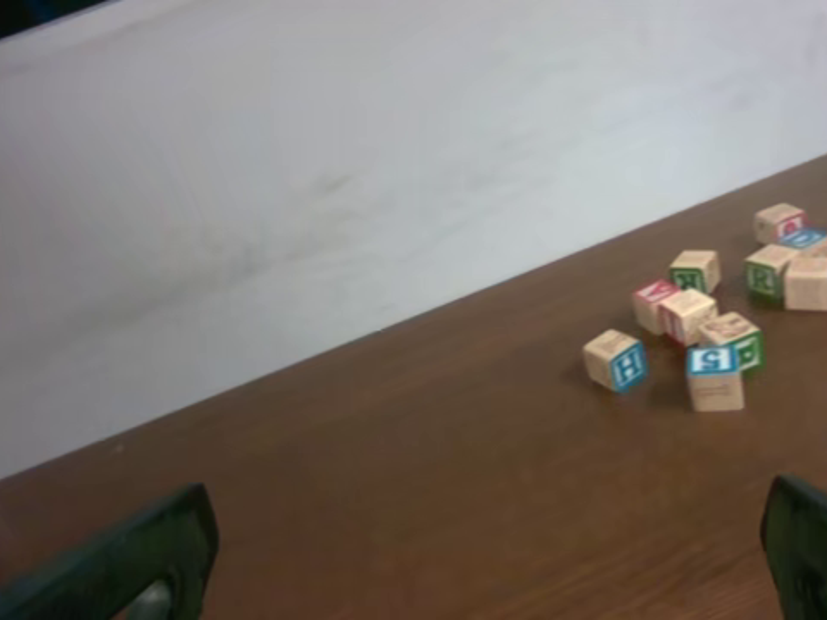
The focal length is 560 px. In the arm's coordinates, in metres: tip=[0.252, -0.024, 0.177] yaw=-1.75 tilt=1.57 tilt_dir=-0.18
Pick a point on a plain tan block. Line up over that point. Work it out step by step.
Plain tan block: at (814, 272)
Where the gripper would land: below the image
Error right in the image: about 0.197 m
Error up in the image: about 0.304 m
Image right, in the arm's axes = (cos(yaw), sin(yaw)) = (cos(-1.75), sin(-1.75)) = (-0.178, -0.984)
Image up, in the arm's axes = (-sin(yaw), cos(yaw)) = (0.984, -0.178)
Move = error right * image right + error up * image up = 0.197 * (-0.178, -0.984) + 0.304 * (0.984, -0.178) = (0.264, -0.248) m
Goal = tip + move = (0.252, -0.024) + (0.264, -0.248) = (0.516, -0.272) m
Length of the move = sqrt(0.264^2 + (-0.248)^2) = 0.362 m
Lined up before the move (within 0.02 m)? 0.362 >= 0.02, so no
